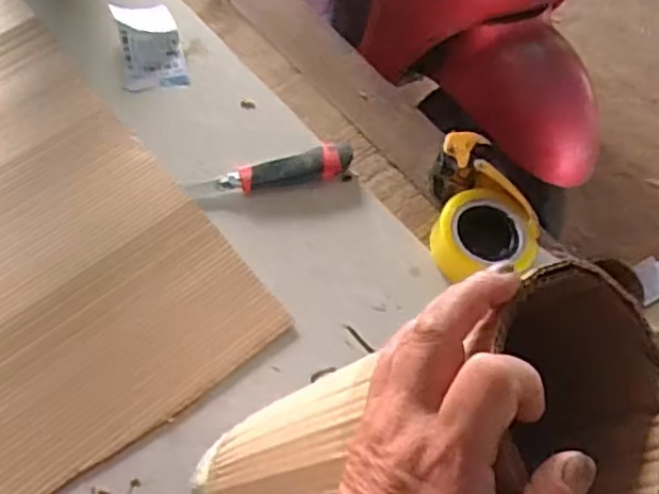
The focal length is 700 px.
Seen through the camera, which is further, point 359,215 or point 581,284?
point 359,215

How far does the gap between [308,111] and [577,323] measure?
2.035 feet

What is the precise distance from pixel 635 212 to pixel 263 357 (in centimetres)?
126.8

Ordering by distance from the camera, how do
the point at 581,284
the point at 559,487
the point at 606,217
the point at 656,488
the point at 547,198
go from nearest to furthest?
the point at 559,487 < the point at 656,488 < the point at 581,284 < the point at 547,198 < the point at 606,217

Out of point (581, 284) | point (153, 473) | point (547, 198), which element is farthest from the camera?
point (547, 198)

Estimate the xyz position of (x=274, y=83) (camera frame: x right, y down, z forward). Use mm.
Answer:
(-75, -221, 942)

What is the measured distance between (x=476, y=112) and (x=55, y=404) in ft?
2.842

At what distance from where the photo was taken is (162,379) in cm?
73.7

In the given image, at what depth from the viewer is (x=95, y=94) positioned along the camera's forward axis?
2.920 ft

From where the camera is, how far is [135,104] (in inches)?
35.07

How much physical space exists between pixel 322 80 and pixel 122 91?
0.864ft

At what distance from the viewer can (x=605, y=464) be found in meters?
0.359

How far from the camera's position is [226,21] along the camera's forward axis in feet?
3.210

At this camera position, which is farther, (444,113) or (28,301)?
(444,113)

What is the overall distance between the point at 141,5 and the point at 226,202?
340 millimetres

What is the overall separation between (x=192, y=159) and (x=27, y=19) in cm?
32.7

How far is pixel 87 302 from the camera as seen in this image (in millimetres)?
766

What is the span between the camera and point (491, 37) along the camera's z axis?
117.1 centimetres

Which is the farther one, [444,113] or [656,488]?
[444,113]

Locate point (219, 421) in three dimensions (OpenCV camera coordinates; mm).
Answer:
(-114, 181, 719)

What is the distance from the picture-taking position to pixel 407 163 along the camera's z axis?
908 mm

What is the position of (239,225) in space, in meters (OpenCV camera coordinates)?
(-0.108, -0.026, 0.831)

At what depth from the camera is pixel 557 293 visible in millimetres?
362
